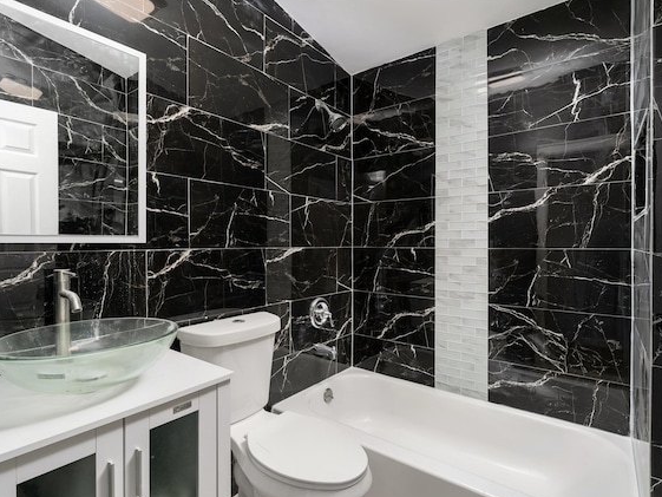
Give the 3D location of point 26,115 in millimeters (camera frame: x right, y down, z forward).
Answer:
(-974, -427, 1154)

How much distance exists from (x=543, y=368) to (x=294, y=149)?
181cm

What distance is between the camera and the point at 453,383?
214 cm

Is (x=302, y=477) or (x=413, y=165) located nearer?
(x=302, y=477)

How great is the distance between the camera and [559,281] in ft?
5.88

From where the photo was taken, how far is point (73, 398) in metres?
0.95

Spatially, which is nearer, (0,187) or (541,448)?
(0,187)

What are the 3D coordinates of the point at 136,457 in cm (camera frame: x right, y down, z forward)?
(-51, 54, 93)

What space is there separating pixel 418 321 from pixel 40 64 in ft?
7.06

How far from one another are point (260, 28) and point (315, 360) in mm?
1927

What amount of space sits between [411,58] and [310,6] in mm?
715

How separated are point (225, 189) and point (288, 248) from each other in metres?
0.51

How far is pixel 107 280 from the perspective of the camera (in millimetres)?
1326

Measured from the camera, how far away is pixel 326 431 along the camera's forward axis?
4.95ft

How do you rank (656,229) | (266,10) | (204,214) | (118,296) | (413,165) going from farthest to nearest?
(413,165)
(266,10)
(204,214)
(118,296)
(656,229)

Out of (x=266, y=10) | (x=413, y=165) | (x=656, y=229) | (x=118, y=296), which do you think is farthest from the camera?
(x=413, y=165)

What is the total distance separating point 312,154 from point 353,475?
1.70 metres

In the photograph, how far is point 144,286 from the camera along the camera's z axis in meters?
1.43

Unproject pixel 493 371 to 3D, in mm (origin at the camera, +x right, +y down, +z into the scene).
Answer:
(922, 693, 1996)

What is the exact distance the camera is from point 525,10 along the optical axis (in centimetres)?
184

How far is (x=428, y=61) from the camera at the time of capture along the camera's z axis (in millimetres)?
2217

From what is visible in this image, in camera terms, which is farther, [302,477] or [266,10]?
[266,10]

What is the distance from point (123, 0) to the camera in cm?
137
